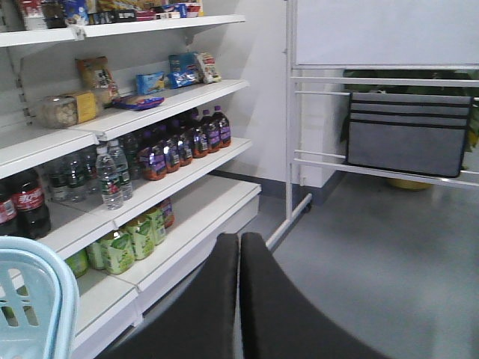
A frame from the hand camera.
Q: how to center the jaws on the light blue basket? left or right, up or down, how much
A: left by 5.7in; down by 4.3in
Q: Along the line the hand is pointing, how far ahead of the fingertips does the light blue basket lie?
A: 4.9in
